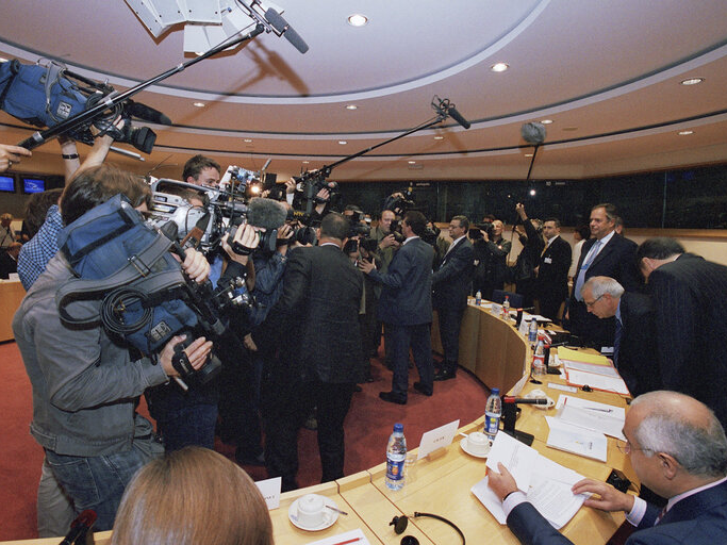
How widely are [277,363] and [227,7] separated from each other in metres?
2.24

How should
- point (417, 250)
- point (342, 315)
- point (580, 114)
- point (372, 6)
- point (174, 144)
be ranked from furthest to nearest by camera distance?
point (174, 144), point (580, 114), point (417, 250), point (372, 6), point (342, 315)

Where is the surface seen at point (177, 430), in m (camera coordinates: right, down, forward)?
(-0.88, 0.74, 1.76)

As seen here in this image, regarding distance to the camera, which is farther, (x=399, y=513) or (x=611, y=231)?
(x=611, y=231)

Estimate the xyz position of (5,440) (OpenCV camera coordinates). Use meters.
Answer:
(-2.72, 1.27, 2.78)

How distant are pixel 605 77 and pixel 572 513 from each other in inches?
148

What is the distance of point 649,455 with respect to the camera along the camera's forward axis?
4.11 feet

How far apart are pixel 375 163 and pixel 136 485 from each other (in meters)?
8.34

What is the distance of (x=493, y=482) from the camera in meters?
1.36

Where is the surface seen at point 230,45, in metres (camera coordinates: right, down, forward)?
(-0.57, -0.98, 1.61)

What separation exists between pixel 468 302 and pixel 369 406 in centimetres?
202

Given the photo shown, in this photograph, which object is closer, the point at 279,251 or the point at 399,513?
the point at 399,513

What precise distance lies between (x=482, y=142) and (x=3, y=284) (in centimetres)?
698

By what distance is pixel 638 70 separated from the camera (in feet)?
11.2

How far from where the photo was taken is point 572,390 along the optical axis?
2374 millimetres

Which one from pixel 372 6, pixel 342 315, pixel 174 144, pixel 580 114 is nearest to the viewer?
pixel 342 315

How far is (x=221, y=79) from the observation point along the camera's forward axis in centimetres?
404

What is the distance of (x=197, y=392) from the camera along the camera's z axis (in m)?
1.71

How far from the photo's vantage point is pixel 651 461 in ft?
4.09

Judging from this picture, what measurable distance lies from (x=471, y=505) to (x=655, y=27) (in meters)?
3.23

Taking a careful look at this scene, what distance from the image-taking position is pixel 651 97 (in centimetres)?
387

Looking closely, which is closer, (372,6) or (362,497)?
(362,497)

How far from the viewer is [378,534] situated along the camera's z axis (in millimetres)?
1210
